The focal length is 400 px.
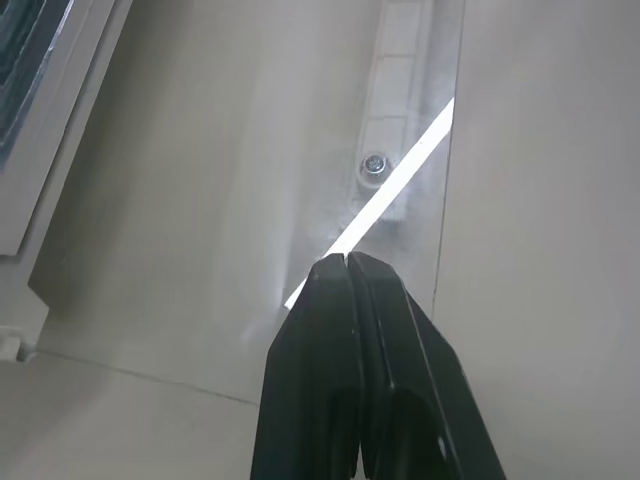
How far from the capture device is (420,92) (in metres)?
0.13

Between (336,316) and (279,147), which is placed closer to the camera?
(336,316)

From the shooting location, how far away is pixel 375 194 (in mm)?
127

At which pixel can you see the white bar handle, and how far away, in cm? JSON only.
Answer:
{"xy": [392, 119], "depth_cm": 13.3}

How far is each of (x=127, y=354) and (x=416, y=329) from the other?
0.10m

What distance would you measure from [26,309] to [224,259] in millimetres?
58

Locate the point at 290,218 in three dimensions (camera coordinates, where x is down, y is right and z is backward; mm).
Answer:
(-8, -10, -133)

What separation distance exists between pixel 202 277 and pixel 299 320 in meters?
0.07

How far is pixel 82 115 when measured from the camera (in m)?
0.13

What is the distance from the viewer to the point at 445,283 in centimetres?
11.2

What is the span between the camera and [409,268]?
4.60 inches

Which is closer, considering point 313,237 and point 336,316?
point 336,316

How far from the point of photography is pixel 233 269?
0.13 m

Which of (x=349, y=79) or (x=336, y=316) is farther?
(x=349, y=79)

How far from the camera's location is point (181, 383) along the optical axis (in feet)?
0.40

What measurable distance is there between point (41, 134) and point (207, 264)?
6.5cm

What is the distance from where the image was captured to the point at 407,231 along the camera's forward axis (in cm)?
12.0

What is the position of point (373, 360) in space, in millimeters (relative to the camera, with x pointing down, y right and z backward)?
(18, 8, -60)
